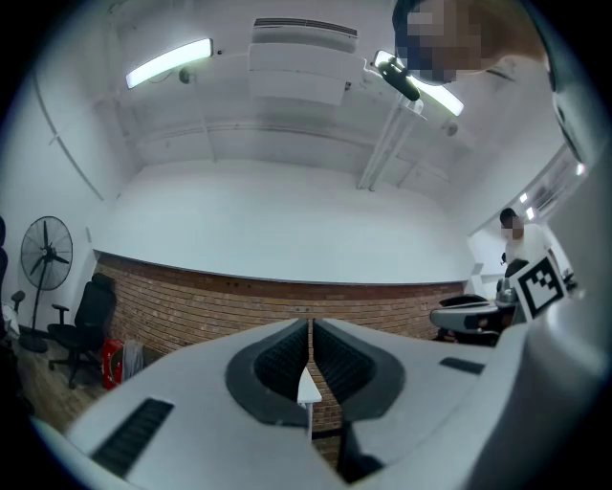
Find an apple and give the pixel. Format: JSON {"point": null}
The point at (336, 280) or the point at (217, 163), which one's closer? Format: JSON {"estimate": "point at (336, 280)"}
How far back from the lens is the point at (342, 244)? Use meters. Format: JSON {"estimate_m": 1.38}
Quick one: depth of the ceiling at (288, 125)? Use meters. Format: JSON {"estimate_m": 1.50}
